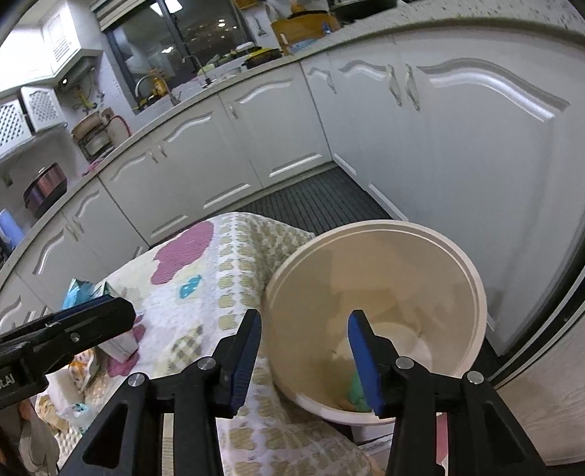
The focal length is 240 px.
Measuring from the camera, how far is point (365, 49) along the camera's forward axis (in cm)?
48.0

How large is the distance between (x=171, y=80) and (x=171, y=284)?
1.909 m

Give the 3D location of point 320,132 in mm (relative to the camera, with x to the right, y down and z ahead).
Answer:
(160, -615, 1333)

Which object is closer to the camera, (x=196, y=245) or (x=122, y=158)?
(x=196, y=245)

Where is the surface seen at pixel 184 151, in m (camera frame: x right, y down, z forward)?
(-0.615, -0.499, 1.238)

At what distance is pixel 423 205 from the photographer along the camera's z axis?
2.005ft

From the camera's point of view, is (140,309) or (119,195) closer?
(140,309)

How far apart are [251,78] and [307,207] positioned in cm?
77.0

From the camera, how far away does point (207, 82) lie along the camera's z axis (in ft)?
4.467

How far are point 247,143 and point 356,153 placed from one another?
634 mm

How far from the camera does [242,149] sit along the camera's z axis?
1315 millimetres

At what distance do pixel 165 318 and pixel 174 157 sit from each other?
1.262 meters

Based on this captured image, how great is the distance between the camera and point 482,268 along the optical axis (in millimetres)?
415

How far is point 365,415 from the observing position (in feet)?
0.516

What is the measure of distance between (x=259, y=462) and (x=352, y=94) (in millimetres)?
911

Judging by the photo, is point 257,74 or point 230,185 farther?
point 230,185

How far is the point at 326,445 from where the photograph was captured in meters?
0.158

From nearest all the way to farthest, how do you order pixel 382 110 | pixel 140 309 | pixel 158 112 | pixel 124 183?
pixel 140 309 → pixel 382 110 → pixel 124 183 → pixel 158 112

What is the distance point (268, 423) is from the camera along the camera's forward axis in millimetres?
135

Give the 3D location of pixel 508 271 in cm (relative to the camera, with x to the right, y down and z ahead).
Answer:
(40.8, 5.4, 32.6)

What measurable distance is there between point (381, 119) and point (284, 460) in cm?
75.7

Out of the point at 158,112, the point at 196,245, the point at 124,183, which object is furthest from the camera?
the point at 158,112

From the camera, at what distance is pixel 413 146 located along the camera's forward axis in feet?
1.715
